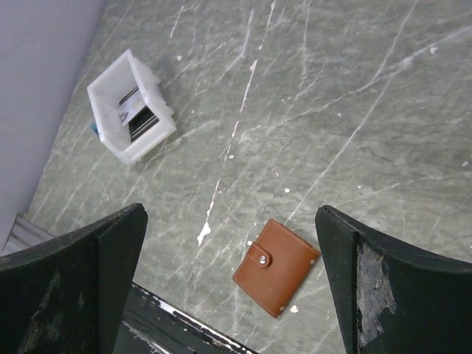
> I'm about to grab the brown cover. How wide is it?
8.1 cm
